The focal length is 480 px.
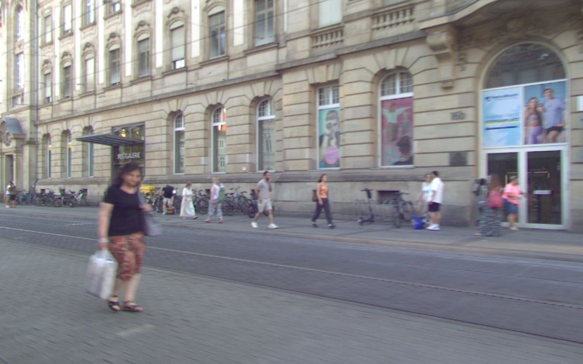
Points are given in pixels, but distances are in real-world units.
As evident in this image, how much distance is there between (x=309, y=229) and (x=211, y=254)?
213 inches

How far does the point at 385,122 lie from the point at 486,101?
3.73 meters

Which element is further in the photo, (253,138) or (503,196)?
(253,138)

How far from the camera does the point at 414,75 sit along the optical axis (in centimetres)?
1650

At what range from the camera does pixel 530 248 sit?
9.79 metres

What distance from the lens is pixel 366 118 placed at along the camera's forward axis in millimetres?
17767

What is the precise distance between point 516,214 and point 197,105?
17046mm

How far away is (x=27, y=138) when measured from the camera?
38.6 meters

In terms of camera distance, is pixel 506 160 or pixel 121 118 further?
pixel 121 118

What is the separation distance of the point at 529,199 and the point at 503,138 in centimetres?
197

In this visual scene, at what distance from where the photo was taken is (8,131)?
38.7m

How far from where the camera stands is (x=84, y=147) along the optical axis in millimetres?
34036

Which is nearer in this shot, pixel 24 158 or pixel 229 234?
pixel 229 234

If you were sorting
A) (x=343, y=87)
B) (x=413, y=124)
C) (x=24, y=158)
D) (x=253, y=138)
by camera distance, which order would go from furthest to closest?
(x=24, y=158)
(x=253, y=138)
(x=343, y=87)
(x=413, y=124)

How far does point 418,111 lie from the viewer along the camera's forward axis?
16448mm

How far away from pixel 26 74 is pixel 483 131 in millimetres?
37109

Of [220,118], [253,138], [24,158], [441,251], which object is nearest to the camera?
[441,251]

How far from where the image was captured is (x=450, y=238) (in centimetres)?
1155

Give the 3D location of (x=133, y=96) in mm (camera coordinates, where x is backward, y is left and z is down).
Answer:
(-29457, 9712, -5141)

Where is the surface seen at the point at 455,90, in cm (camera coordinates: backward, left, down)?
(-1560, -531, -289)

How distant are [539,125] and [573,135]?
1008 millimetres

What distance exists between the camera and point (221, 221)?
17.0 metres

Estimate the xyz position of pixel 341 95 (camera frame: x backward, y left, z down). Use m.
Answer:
(-18.80, -1.95, -3.32)
